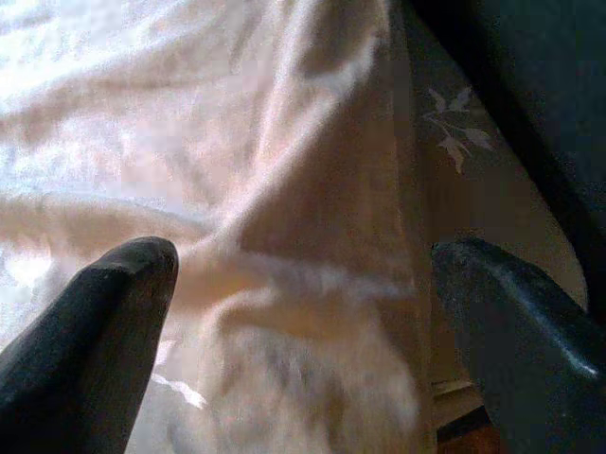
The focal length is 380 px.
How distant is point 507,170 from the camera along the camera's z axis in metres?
0.267

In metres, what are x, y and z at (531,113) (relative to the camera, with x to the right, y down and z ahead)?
(0.151, -0.075, 0.241)

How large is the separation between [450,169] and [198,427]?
229mm

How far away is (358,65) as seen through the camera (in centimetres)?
15.6

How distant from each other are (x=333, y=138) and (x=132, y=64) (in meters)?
0.102

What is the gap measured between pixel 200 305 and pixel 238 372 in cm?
2.6

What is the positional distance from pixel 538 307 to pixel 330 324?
70mm

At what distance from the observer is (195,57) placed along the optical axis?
0.168 meters

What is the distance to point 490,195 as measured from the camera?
262 mm

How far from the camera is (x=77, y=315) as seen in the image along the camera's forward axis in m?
0.062

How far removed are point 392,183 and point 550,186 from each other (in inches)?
6.59

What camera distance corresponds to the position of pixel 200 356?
4.89 inches

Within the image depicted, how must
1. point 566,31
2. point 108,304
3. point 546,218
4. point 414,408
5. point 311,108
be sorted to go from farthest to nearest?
1. point 546,218
2. point 566,31
3. point 311,108
4. point 414,408
5. point 108,304

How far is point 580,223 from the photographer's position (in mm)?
238

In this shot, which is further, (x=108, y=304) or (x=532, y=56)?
(x=532, y=56)

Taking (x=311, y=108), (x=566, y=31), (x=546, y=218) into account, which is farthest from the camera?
(x=546, y=218)

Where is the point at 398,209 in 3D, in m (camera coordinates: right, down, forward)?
(0.038, -0.007, 0.146)

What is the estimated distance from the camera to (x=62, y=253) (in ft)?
0.469

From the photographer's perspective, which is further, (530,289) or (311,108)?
(311,108)

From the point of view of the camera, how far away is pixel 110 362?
6.4 cm

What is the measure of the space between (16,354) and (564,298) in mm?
91

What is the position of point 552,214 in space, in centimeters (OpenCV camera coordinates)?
(17.5, -0.9, 25.8)

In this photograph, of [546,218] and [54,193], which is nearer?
[54,193]
